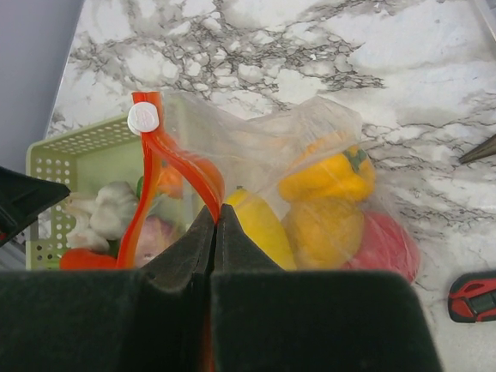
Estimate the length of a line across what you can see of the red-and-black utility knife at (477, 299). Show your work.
Real size ≈ 4.0 cm
Opposite edges: (475, 272), (479, 320)
Size in pixels = √((479 - 475)² + (320 - 272)²) = 48 px
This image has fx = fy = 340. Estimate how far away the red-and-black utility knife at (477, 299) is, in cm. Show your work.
Depth = focal length · real size / size in pixels = 340 · 4.0 / 48 = 28.3 cm
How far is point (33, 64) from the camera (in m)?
0.621
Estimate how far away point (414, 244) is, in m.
0.326
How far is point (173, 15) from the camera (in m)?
0.510
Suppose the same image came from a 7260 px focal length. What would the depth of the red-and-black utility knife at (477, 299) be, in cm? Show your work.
Depth = focal length · real size / size in pixels = 7260 · 4.0 / 48 = 605.0 cm
